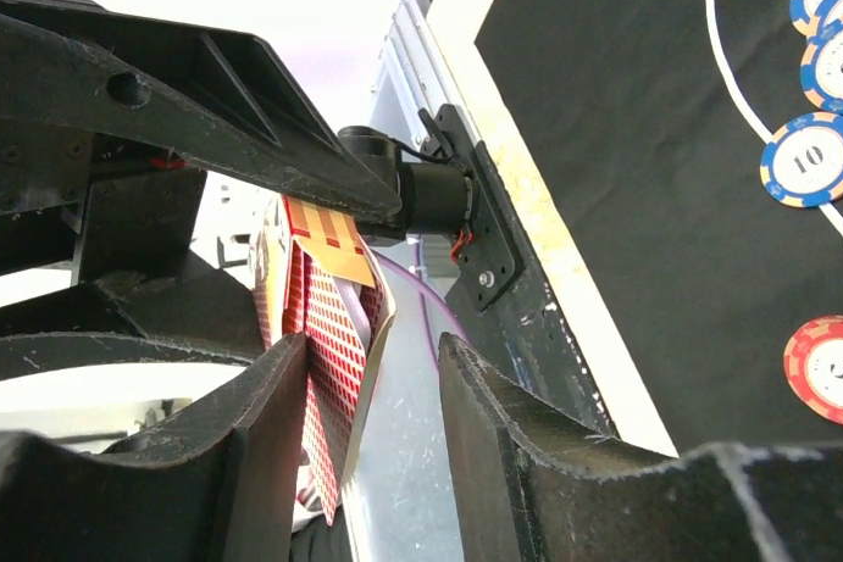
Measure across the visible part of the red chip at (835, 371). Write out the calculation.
True size ≈ 4.2 cm
Edge pixels: (835, 316), (835, 422)
Size in the image = 422 − 316 = 106 px
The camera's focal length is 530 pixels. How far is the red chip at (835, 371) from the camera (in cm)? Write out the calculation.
Depth = focal length × true size / size in the image = 530 × 4.2 / 106 = 21.0 cm
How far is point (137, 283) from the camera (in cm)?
19.1
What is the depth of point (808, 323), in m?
0.219
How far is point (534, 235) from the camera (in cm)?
40.2
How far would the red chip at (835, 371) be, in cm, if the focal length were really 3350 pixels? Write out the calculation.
Depth = focal length × true size / size in the image = 3350 × 4.2 / 106 = 132.7 cm
